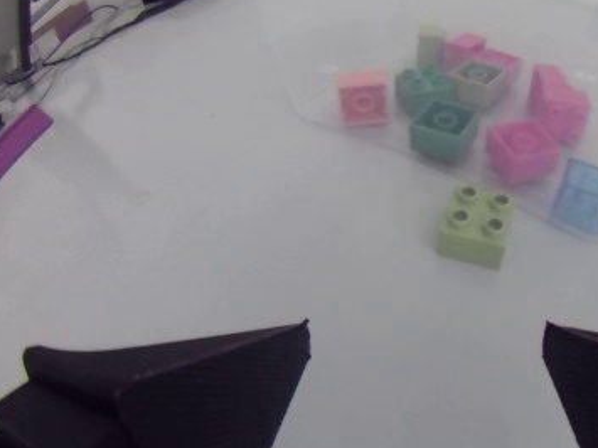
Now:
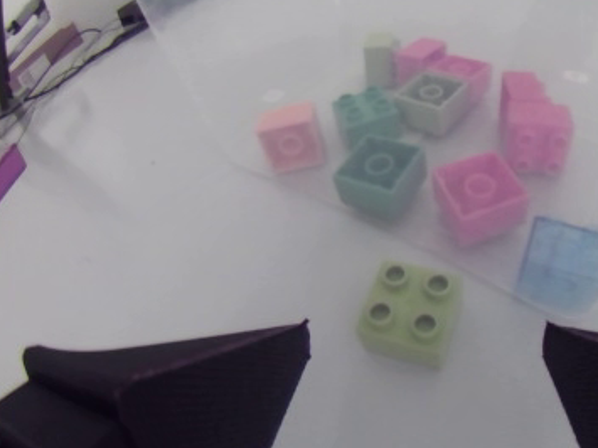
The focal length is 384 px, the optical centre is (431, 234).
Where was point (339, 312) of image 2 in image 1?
[413, 227]
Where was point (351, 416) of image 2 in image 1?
[429, 303]
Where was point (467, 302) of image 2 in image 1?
[514, 223]
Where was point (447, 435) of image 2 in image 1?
[508, 316]
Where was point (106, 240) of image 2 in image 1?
[167, 176]
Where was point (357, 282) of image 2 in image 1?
[426, 206]
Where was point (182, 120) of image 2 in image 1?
[237, 83]
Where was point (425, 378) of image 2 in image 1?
[487, 274]
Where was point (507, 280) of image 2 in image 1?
[543, 211]
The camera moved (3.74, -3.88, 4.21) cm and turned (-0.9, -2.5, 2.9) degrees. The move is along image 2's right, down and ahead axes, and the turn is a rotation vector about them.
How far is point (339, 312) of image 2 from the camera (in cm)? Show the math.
Same point in image 1: (413, 227)
Lens distortion: small
Without the rotation = (413, 227) rotated by (0.9, 2.5, -2.9) degrees = (429, 221)
Disparity in y = 221 − 312 = -91 px
Pixels from centre = 221 − 234 = -13 px
Depth = (focal length × move down − pixels from centre × move ahead) ÷ disparity = (384 × (-3.88) − (-13) × 4.21) ÷ (-91) = (-1489.92 − (-54.73)) ÷ (-91) = -1435.19 ÷ (-91) = 15.8 cm
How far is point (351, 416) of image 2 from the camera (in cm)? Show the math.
Same point in image 1: (429, 303)
Lens distortion: too large to triangulate
Depth ≈ 12.7 cm
